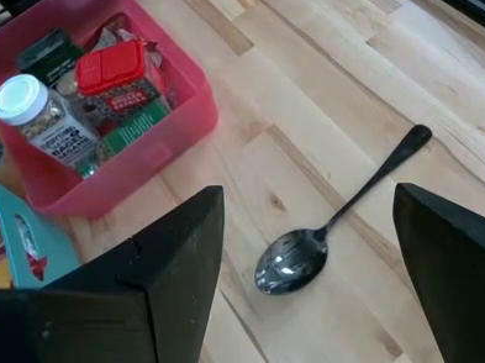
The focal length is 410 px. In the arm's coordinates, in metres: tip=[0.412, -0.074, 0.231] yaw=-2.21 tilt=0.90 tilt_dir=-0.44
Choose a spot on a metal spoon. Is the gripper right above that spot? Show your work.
Metal spoon: at (294, 261)
Spot straight below the gripper: (369, 311)
Offset right in the image ≈ -0.055 m
Offset up in the image ≈ 0.037 m
Image right, in the arm's axes = (cos(yaw), sin(yaw)) = (cos(-2.21), sin(-2.21)) = (-0.597, -0.803)
Image up, in the arm's axes = (-sin(yaw), cos(yaw)) = (0.803, -0.597)
Move = offset right × image right + offset up × image up = -0.055 × (-0.597, -0.803) + 0.037 × (0.803, -0.597) = (0.063, 0.022) m
New position = tip + move = (0.412, -0.074) + (0.063, 0.022) = (0.475, -0.052) m
Distance to move = √(0.063² + 0.022²) = 0.067 m
Lined up (within 0.02 m)? 0.067 ≥ 0.02, so no
